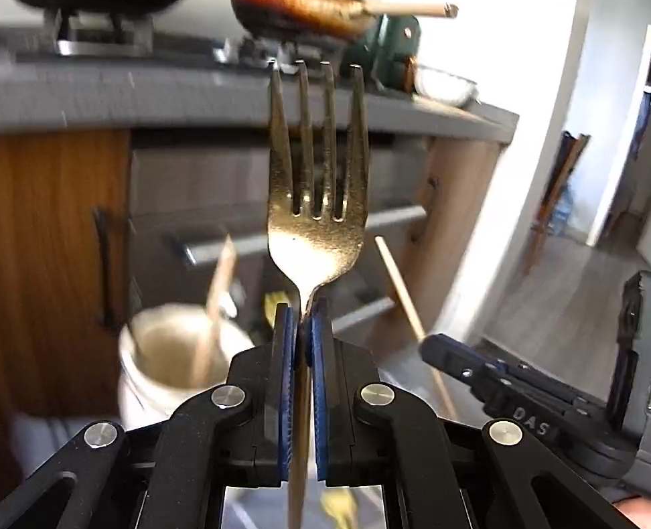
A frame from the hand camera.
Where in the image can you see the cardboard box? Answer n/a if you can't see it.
n/a
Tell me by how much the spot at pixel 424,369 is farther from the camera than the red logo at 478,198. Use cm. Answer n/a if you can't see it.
n/a
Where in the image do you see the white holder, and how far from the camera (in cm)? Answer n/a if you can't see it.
175,361, 26.5 cm
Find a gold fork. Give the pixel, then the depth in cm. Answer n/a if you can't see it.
315,240, 12.4 cm
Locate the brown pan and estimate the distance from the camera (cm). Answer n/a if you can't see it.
305,8, 62.4 cm
